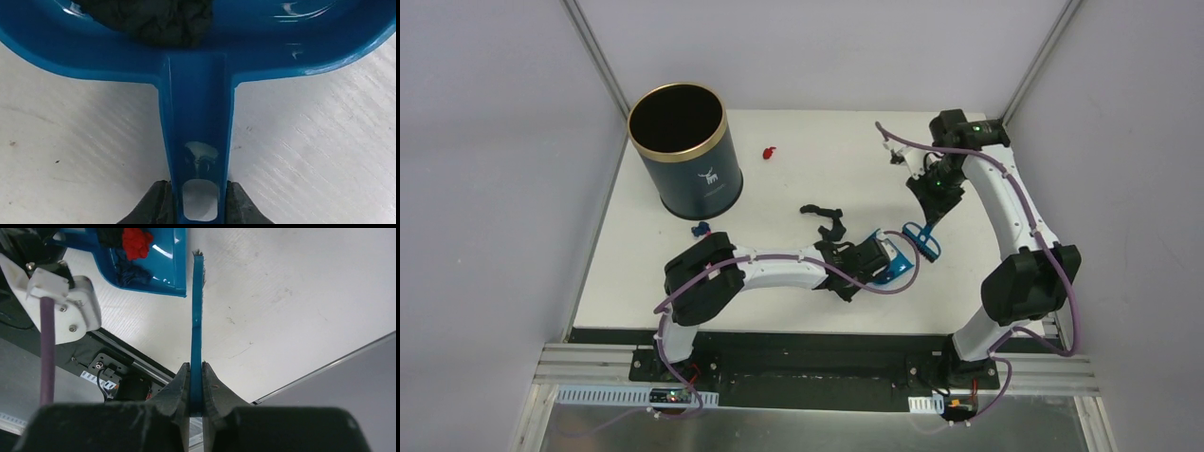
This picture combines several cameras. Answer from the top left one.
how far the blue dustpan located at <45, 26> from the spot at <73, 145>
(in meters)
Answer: Just about 0.049 meters.
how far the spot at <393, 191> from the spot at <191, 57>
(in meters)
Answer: Just about 0.091 meters.
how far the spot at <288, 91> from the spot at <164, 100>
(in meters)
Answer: Just about 0.046 meters.
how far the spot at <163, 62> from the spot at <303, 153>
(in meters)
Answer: Just about 0.063 meters.
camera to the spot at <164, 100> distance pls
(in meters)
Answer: It's roughly 0.111 meters from the lens.
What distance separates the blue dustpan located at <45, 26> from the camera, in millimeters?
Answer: The blue dustpan located at <45, 26> sits about 120 millimeters away.
